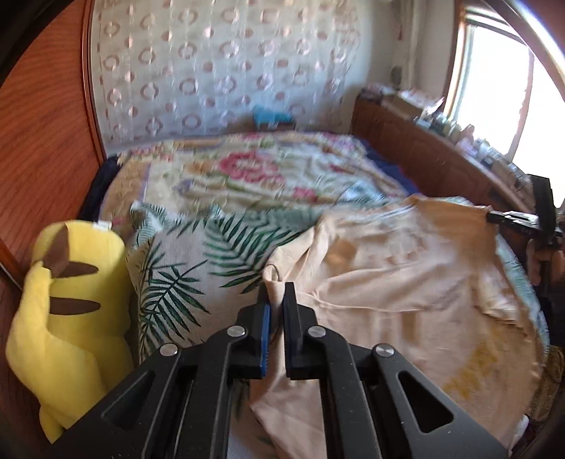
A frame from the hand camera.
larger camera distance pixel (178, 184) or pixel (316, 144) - pixel (316, 144)
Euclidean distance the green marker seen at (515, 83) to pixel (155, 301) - can't see any green marker
